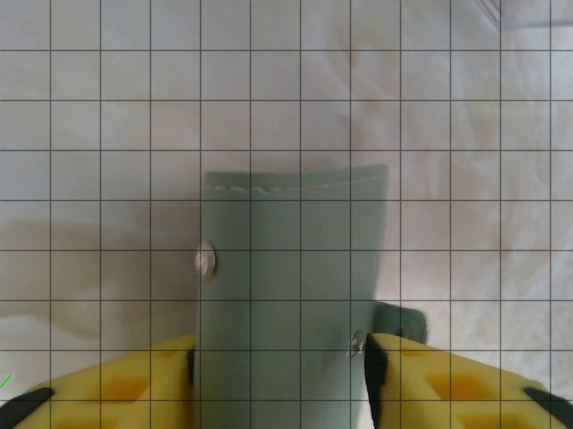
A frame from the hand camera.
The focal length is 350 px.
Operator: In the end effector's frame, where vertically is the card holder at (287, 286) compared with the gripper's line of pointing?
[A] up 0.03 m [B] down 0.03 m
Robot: A
